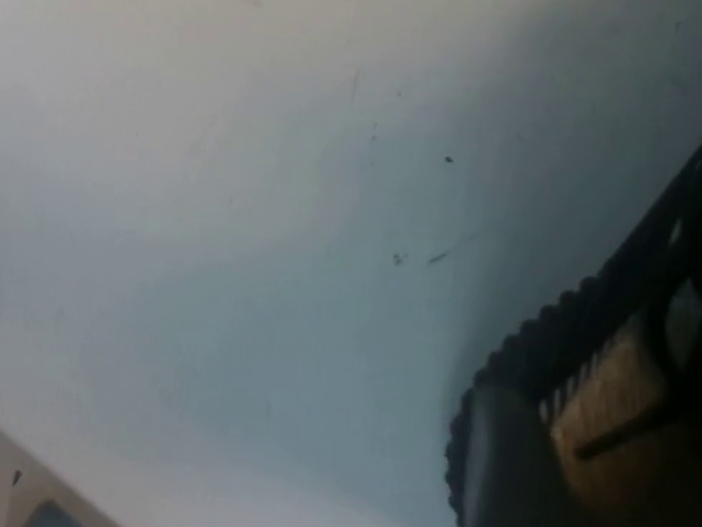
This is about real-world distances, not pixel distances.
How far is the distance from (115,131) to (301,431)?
0.357 ft

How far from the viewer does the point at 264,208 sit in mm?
255

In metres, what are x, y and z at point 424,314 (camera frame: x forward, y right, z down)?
(0.245, 0.021, 0.014)

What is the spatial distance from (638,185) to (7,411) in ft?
0.680

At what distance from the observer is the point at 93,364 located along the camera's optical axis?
10.72 inches

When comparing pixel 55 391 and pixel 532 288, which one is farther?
pixel 55 391

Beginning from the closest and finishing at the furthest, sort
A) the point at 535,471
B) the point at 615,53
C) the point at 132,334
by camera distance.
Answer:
the point at 535,471 → the point at 615,53 → the point at 132,334

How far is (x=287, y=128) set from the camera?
252 mm

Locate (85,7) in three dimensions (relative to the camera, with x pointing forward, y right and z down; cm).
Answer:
(26.6, -8.2, -7.9)

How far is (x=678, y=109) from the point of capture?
0.740 ft

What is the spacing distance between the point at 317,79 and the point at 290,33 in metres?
0.016

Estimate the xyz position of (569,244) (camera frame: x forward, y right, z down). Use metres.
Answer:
(0.234, 0.058, -0.005)

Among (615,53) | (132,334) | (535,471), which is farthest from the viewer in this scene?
(132,334)

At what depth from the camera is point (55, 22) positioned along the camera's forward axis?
269 millimetres

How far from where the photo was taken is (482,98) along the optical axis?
238 millimetres

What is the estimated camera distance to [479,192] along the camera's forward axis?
240 millimetres

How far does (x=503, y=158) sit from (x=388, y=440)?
0.283 ft

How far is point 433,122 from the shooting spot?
242mm

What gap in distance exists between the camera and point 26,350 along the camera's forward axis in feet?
0.913

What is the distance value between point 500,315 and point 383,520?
0.069 meters

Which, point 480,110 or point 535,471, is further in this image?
point 480,110

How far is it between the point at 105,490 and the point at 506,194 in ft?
0.514
